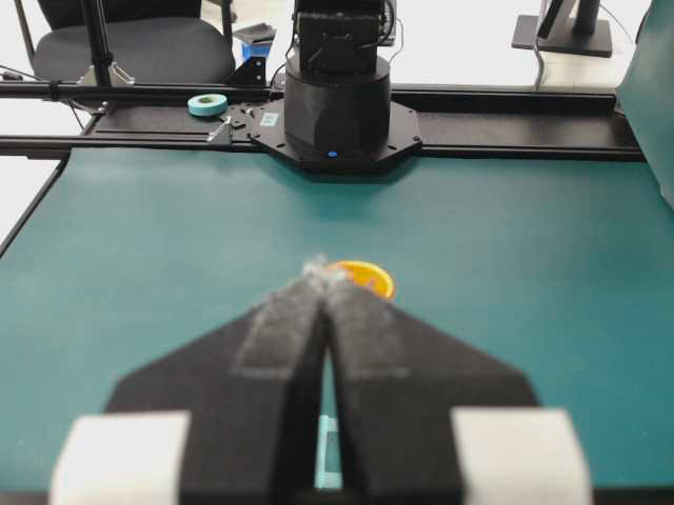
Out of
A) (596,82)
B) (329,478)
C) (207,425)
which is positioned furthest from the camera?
(596,82)

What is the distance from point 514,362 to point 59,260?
15.88 inches

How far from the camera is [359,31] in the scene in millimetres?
747

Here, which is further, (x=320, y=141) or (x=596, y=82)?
(x=596, y=82)

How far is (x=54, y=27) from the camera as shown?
201.9cm

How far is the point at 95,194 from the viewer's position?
0.716m

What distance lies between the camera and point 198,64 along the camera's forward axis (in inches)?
71.58

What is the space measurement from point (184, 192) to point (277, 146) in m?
0.125

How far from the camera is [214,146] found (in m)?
0.807

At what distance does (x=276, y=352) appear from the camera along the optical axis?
83 millimetres

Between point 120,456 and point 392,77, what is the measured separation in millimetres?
1006

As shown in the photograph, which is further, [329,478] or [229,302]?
[229,302]

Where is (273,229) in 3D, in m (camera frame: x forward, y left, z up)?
(0.672, 0.058, 0.033)

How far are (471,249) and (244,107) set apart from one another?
15.66 inches

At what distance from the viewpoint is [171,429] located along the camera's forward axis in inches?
2.58

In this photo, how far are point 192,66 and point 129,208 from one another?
120.9 cm

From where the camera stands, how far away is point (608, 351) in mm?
542

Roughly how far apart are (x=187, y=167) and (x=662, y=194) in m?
0.520

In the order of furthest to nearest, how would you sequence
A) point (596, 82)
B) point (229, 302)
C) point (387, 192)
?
point (596, 82) > point (387, 192) > point (229, 302)

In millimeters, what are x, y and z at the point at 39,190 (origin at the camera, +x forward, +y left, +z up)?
(721, 309, 76)

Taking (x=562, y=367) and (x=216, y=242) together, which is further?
(x=216, y=242)

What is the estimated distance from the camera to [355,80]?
75.4cm

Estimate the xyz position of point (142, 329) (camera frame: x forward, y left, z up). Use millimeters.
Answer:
(542, 151, -53)
